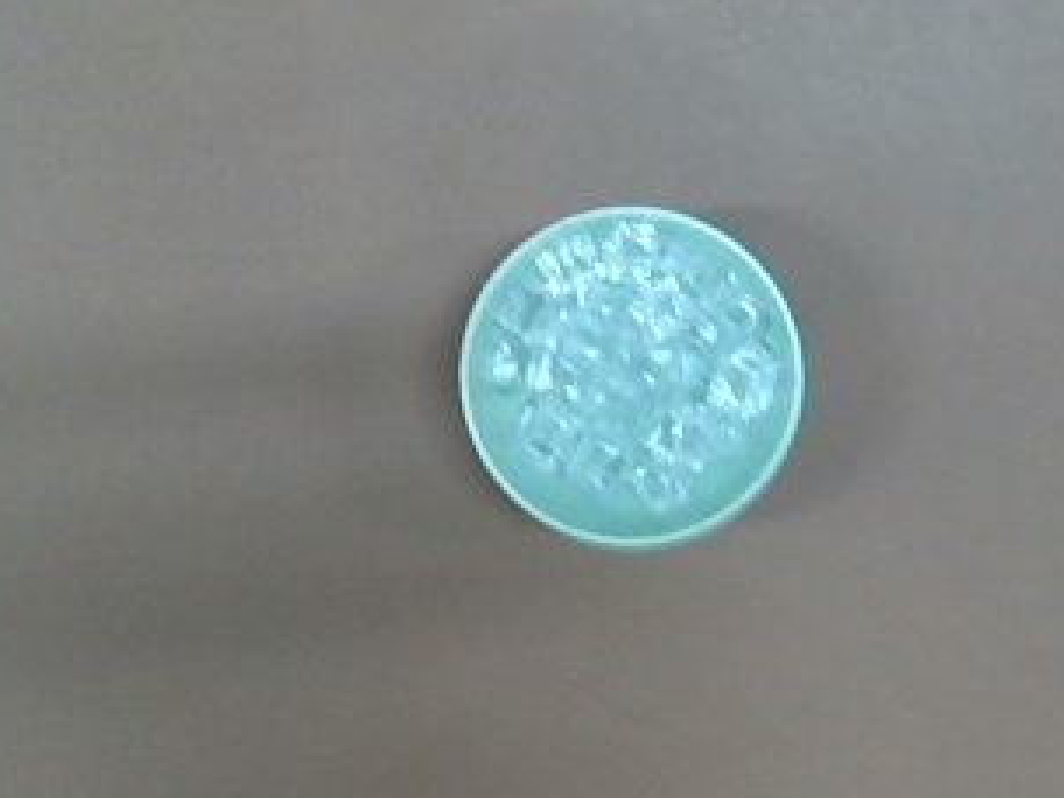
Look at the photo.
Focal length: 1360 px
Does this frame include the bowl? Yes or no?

Yes

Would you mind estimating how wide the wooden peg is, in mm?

Can't see any wooden peg

